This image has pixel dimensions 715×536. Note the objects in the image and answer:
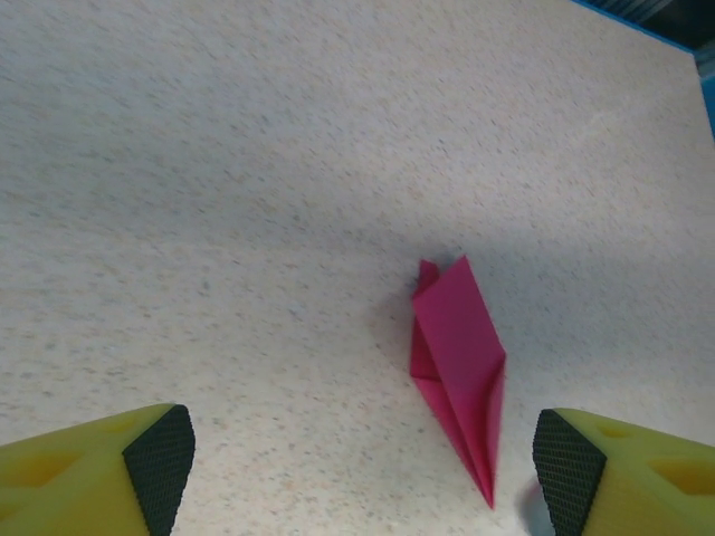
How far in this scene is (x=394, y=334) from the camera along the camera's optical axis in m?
0.35

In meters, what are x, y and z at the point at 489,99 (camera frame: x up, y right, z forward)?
(0.178, 0.141, 0.459)

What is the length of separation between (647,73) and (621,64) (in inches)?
2.18

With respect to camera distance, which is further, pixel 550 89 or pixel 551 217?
pixel 550 89

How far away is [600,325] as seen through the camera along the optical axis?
45.1cm

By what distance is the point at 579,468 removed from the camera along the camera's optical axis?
7.5 cm

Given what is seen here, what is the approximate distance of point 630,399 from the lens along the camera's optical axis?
446 mm

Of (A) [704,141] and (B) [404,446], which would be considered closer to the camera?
(B) [404,446]

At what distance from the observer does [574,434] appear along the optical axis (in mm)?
76

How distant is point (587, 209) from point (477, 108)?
170 millimetres

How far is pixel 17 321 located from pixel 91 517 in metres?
0.25

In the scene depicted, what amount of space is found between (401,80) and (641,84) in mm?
404

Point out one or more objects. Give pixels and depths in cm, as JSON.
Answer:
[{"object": "paper plane", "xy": [458, 357], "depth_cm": 36.2}]

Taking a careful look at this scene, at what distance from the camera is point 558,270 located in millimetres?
444

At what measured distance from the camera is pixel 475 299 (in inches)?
15.13

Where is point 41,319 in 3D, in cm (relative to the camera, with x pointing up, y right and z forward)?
(-3.1, -18.7, 25.5)

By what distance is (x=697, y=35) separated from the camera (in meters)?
0.69

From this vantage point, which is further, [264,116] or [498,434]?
[498,434]
